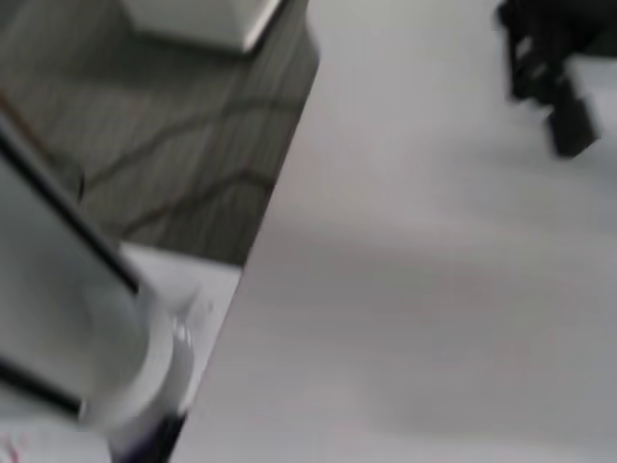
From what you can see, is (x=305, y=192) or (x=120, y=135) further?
(x=120, y=135)

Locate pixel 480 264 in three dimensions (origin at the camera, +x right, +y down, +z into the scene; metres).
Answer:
(0.088, 0.017, 0.312)

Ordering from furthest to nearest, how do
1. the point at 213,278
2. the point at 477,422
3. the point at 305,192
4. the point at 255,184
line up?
the point at 255,184 > the point at 213,278 > the point at 305,192 > the point at 477,422

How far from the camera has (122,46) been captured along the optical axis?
4.005 feet

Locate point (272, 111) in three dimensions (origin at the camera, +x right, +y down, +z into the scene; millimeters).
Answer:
(-79, -225, 1082)

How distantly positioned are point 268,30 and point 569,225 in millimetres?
997

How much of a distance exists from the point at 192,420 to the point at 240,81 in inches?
36.72

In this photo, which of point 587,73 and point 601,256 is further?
point 587,73

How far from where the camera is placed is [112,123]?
111.1cm

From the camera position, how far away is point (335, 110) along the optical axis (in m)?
0.379

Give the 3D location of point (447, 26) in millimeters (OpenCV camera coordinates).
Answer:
(92, -143, 408)

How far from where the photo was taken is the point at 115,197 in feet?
3.345

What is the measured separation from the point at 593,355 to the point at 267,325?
160 mm

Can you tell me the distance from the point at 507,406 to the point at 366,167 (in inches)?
6.12

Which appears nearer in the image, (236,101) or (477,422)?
(477,422)

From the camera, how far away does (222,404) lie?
11.35 inches

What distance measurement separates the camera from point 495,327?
0.294m

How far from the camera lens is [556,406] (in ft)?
0.891

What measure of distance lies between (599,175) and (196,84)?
0.935 meters

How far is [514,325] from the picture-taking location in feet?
0.962

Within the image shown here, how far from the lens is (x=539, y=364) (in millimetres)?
282

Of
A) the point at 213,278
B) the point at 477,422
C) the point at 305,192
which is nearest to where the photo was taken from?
the point at 477,422

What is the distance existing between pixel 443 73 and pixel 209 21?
83.6cm
